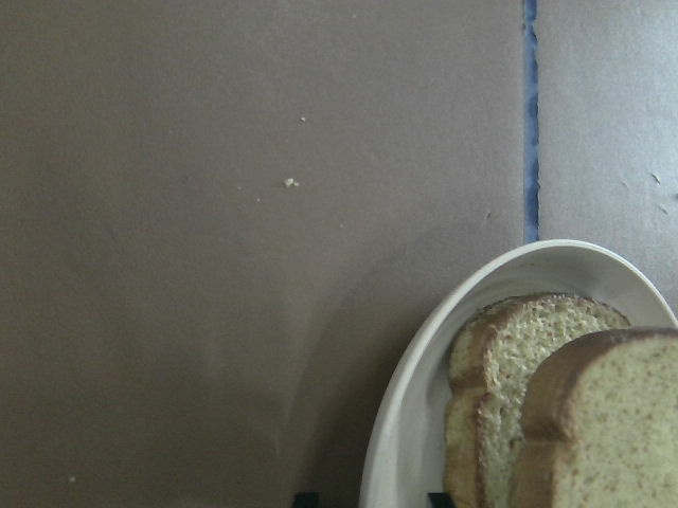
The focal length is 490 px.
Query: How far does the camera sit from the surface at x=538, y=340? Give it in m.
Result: Roughly 0.192 m
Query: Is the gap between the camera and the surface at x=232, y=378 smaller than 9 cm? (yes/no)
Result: No
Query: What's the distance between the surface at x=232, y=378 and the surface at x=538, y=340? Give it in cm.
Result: Roughly 11.7 cm
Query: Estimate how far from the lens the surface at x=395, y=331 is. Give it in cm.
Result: Roughly 19.0 cm
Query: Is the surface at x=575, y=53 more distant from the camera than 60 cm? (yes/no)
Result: No
